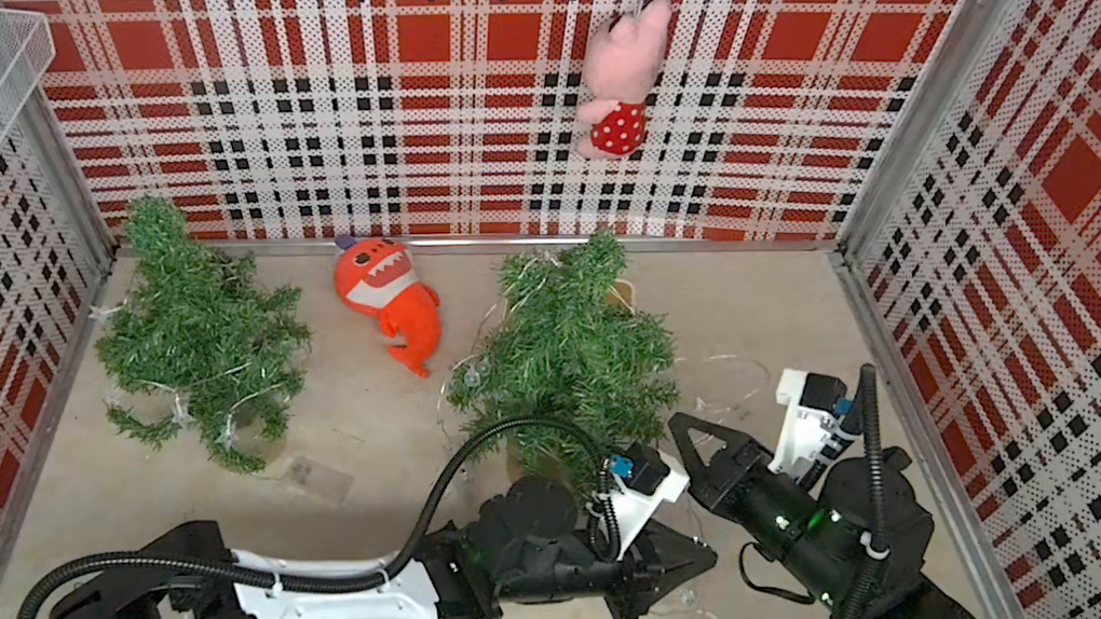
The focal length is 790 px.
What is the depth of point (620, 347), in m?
0.781
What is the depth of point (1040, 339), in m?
0.890
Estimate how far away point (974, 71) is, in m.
0.995
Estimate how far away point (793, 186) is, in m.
1.208
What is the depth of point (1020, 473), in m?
0.921
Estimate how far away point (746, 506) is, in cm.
64.2
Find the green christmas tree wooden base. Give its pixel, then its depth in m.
(208, 345), 0.776 m
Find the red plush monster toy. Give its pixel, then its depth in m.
(379, 278), 1.088 m
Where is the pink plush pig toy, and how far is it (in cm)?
(624, 59), 94.3 cm
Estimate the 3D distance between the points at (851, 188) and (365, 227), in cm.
75.2
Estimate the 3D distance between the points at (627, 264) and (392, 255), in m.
0.473
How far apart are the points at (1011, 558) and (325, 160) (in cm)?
103.0
